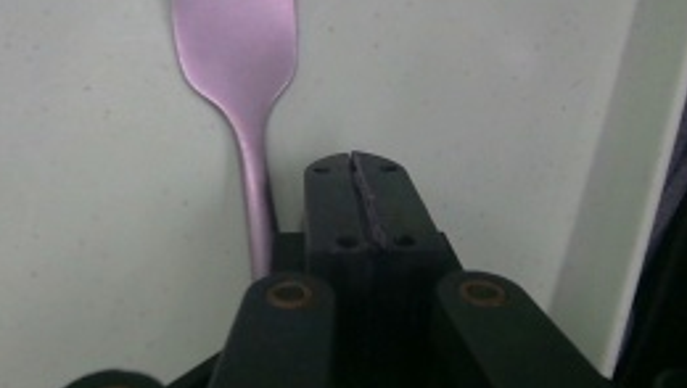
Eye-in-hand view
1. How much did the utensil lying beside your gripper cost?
Can't tell from the photo.
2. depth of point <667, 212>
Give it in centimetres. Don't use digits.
Eighteen centimetres.
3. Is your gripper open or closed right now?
It's closed.
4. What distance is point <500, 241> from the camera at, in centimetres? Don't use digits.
Twelve centimetres.
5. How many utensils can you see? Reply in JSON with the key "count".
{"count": 1}
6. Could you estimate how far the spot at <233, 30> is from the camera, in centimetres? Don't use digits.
Eleven centimetres.
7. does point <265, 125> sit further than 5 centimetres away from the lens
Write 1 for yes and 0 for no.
1
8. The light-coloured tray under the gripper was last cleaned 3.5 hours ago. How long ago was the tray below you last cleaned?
The tray was last cleaned 3.5 hours ago.
